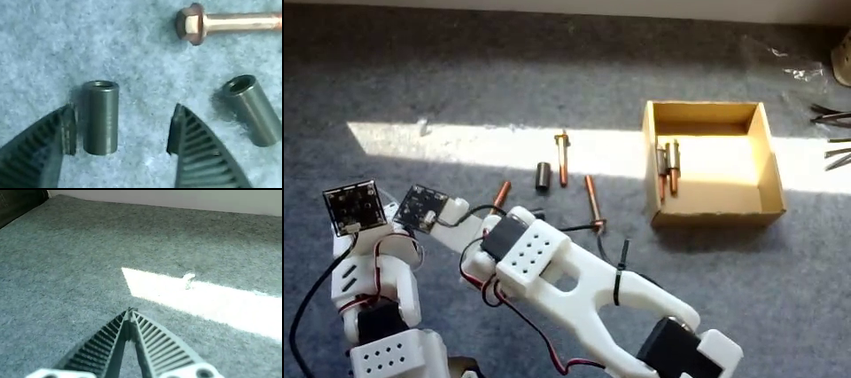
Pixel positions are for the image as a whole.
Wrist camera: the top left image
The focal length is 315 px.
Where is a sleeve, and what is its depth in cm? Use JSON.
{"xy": [101, 118], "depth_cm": 15.0}
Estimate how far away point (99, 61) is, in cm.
16.0
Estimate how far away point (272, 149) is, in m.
0.17
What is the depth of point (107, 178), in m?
0.17
